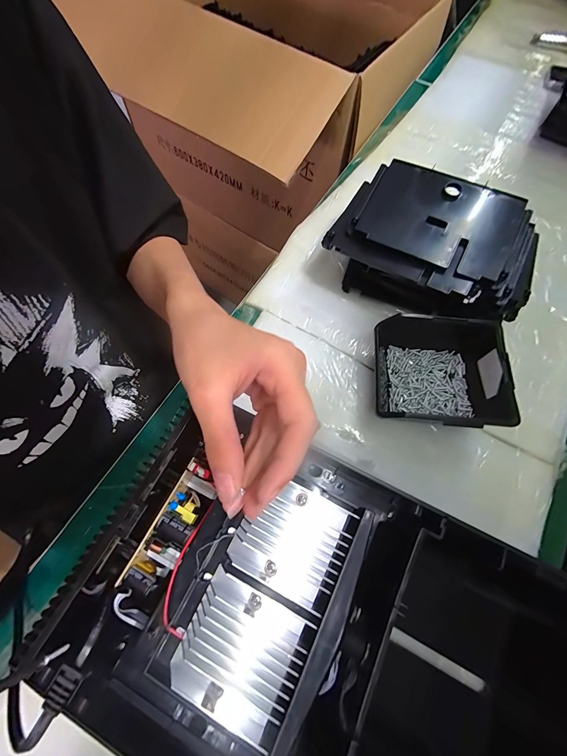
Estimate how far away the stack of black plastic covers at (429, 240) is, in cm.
38.7
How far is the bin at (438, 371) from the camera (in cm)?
34.9
